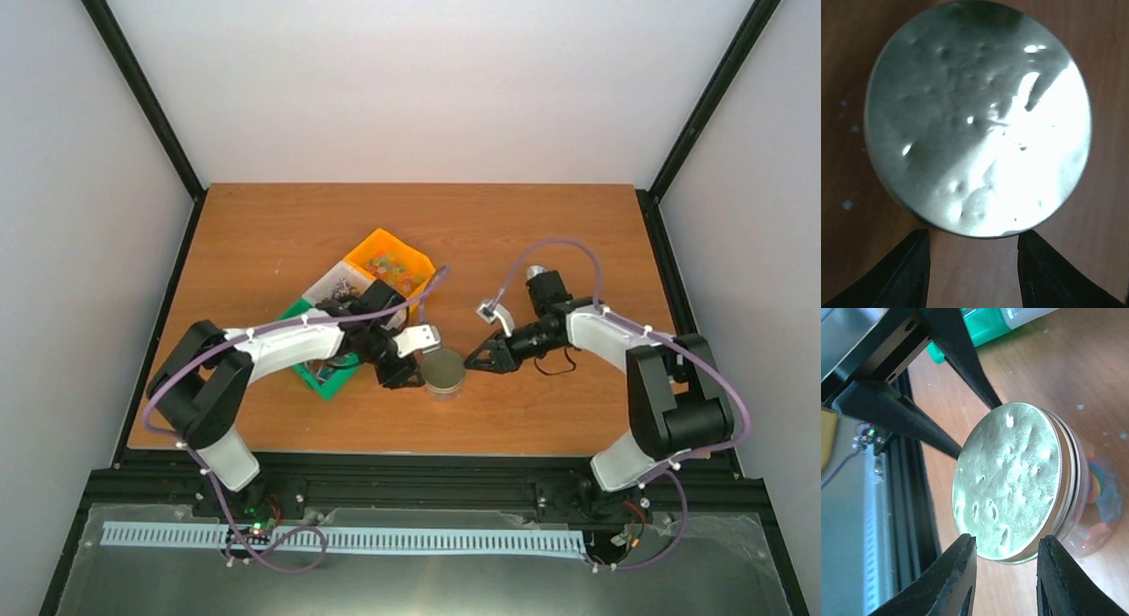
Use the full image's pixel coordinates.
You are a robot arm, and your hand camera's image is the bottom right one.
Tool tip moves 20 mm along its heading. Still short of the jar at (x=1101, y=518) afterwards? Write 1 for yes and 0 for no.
1
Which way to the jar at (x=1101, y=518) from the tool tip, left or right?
right
